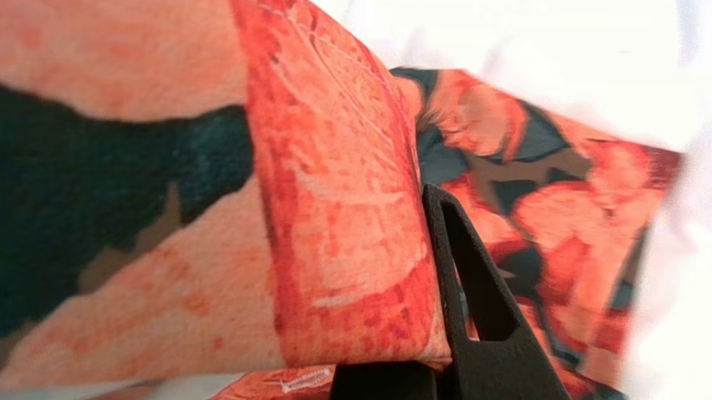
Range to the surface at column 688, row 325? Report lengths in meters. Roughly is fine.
0.22 m
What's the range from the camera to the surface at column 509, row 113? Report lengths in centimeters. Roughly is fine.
23 cm
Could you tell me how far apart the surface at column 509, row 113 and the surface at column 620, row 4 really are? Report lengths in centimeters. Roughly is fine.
10 cm
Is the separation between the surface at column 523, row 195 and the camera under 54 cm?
Yes
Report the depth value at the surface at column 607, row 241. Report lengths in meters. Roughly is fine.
0.24 m
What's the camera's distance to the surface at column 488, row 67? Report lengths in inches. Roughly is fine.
11 in
